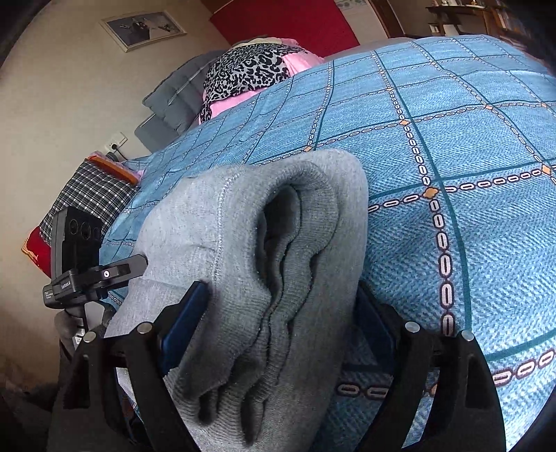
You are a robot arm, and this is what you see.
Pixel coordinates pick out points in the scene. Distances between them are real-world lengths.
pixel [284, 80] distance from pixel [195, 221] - 63.0 cm.
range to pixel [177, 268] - 11.7 cm.
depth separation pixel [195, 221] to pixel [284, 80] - 43.4 cm.
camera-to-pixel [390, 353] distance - 6.2 cm.
